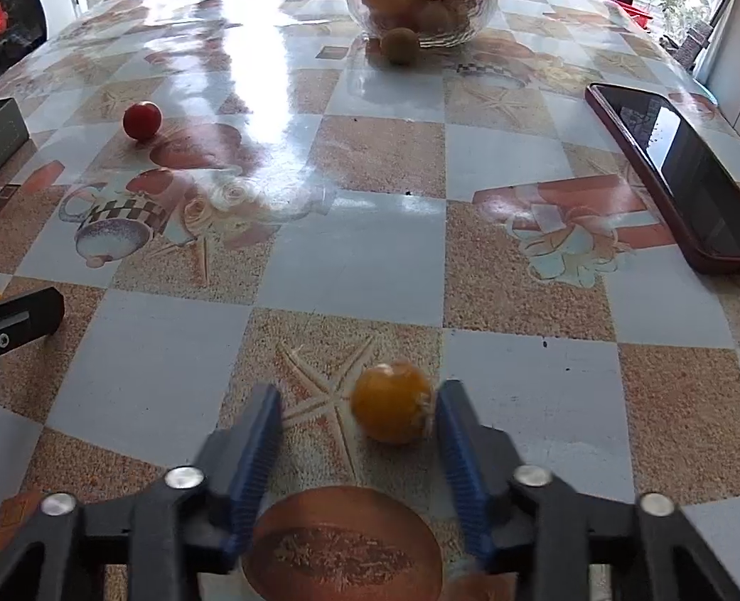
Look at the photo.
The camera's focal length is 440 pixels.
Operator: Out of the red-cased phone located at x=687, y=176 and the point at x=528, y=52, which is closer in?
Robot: red-cased phone located at x=687, y=176
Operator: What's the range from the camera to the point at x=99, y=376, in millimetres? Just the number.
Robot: 132
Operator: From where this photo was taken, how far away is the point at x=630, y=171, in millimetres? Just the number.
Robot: 203
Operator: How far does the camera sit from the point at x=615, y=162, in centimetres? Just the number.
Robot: 20.7
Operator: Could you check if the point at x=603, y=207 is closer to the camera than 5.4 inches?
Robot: No.
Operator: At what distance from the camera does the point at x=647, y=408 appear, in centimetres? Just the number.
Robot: 12.7
